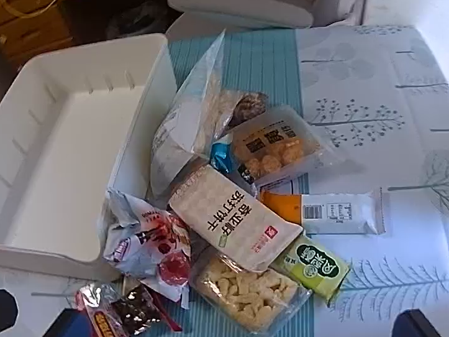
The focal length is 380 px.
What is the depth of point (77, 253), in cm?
39.9
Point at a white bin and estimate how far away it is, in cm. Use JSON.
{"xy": [72, 130], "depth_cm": 50.7}
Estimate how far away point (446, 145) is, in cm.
40.4
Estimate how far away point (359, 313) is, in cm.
32.5
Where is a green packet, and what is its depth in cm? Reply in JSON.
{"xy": [307, 262], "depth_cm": 34.0}
